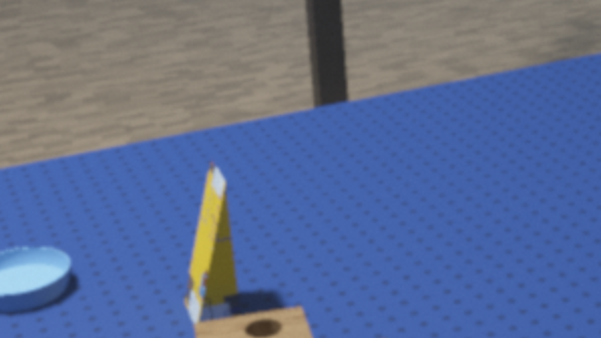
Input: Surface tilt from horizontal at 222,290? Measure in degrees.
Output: 90
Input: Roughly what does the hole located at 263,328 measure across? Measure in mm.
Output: 25
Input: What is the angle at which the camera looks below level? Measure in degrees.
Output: 23
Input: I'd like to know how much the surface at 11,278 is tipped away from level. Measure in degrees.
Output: 1
